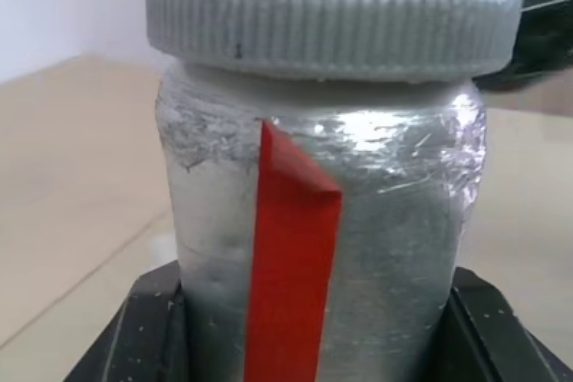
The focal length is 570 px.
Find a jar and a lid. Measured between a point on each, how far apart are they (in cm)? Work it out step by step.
Jar: pixel (359, 244), depth: about 6.4 cm
Lid: pixel (328, 19), depth: about 5.7 cm
Gap in the image plane: about 2.3 cm
Depth gap = 6.4 - 5.7 = 0.7 cm
Distance = sqrt(gap in the image plane^2 + depth gap^2) = sqrt(2.3^2 + 0.7^2) = 2.4 cm
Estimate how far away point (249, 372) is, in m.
0.072
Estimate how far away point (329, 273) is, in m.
0.065
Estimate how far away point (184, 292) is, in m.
0.079
